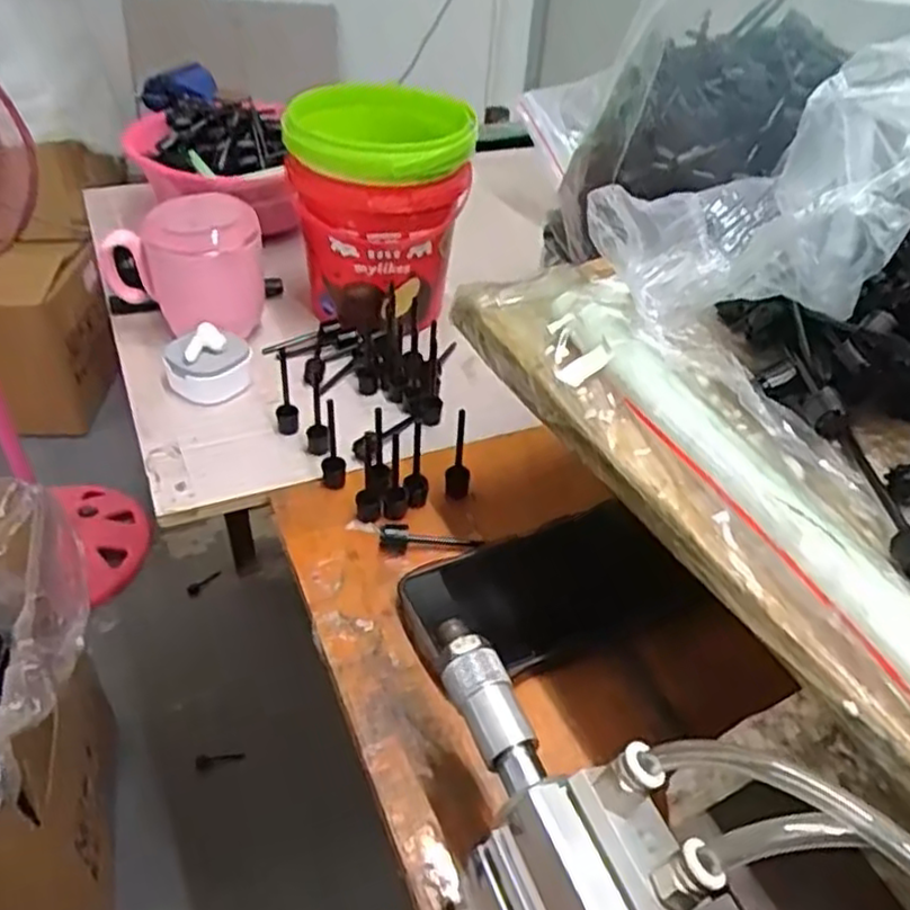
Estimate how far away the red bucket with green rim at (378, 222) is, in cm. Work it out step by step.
Edge pixels: (378, 84), (378, 327)
Physical size: about 18.6 cm
Size in the image = 327 - 84 = 243 px
Focal length: about 770 px
Distance from the camera = focal length * physical size / size in the image = 770 * 18.6 / 243 = 58.9 cm
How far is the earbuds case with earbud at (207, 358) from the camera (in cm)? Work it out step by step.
Edge pixels: (163, 363), (251, 363)
Physical size: about 6.1 cm
Size in the image = 251 - 163 = 88 px
Distance from the camera = focal length * physical size / size in the image = 770 * 6.1 / 88 = 53.4 cm
